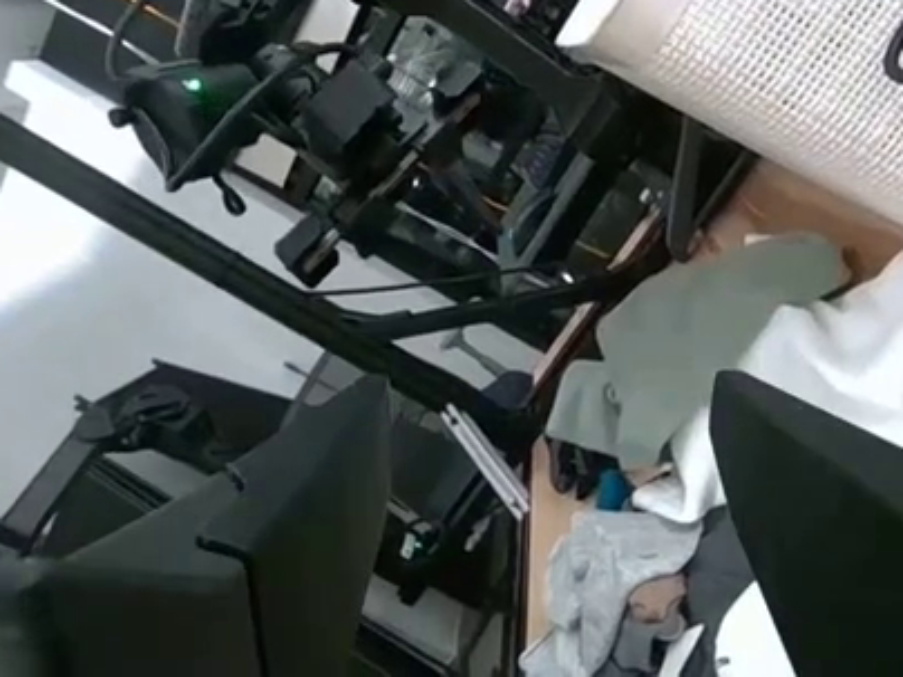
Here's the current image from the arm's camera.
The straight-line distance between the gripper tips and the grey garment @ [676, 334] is 44.8 cm.
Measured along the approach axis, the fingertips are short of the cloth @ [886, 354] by 22.8 cm.
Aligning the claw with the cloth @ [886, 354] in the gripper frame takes 18.2 cm to the right and 10.5 cm down.
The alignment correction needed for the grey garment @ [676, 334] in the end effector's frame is 12.1 cm to the right and 17.2 cm down.
